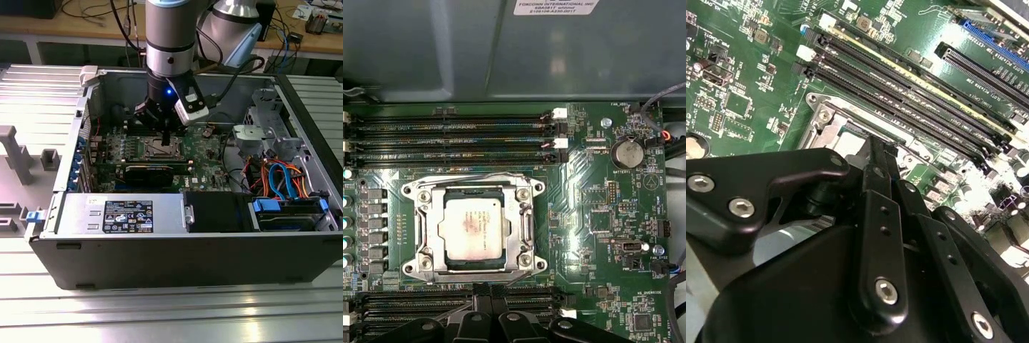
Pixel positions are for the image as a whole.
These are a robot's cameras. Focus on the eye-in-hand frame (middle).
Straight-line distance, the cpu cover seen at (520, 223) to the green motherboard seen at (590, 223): 53 millimetres.
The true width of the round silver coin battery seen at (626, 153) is 23 millimetres.
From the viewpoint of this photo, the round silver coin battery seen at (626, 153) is 210 millimetres away.
